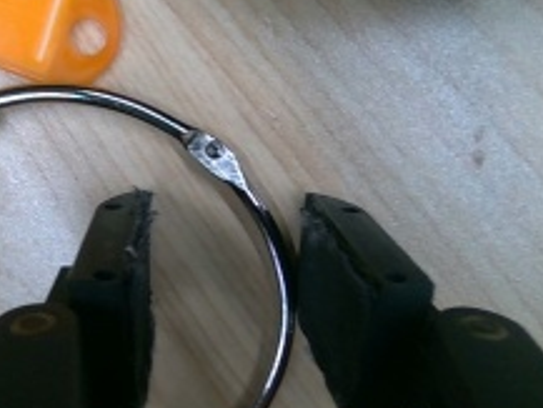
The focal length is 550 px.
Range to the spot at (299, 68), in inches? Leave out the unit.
4.2

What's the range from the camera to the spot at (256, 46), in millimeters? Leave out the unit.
105

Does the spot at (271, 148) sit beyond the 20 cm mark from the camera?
No.

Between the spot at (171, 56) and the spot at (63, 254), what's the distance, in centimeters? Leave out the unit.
4.4

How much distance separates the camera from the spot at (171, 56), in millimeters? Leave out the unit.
103

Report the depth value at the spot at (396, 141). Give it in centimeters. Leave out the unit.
11.2

